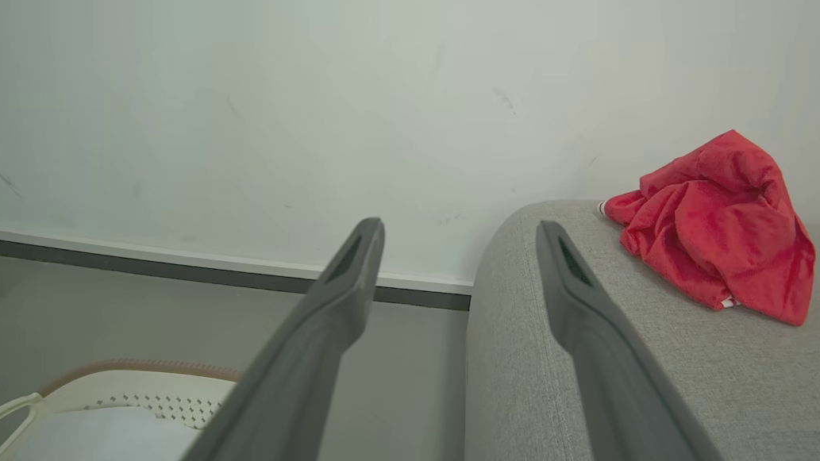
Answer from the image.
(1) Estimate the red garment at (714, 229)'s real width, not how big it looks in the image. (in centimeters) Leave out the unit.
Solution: 11.0
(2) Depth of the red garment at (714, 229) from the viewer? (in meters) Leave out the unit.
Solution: 0.318
